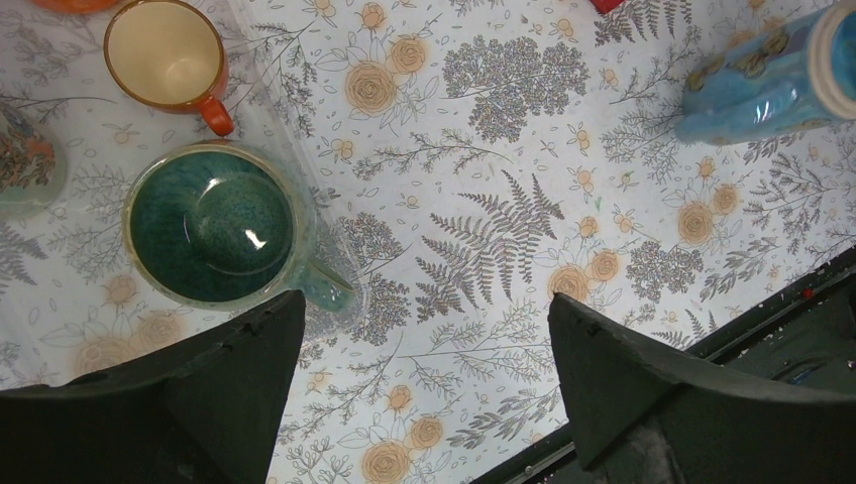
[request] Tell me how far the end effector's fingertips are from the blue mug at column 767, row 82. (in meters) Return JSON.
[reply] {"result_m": 0.33}
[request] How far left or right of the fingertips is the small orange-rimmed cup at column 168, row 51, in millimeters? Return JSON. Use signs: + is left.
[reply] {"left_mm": 158}
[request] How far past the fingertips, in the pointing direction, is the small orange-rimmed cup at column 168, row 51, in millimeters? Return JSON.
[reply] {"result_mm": 178}
